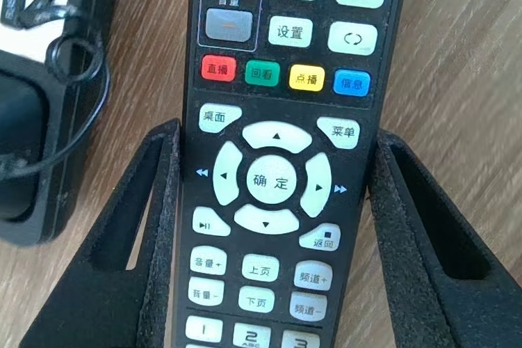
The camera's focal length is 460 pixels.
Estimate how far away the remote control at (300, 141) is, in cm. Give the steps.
True size ≈ 4.9 cm
Edge pixels: (184, 135), (372, 146)
Apparent size = sqrt((372 - 184)^2 + (146 - 135)^2) = 188 px
Depth = focal length * true size / apparent size = 460 * 4.9 / 188 = 12.0 cm
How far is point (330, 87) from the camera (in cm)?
11.4
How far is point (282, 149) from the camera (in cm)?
12.0
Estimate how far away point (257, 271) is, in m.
0.13
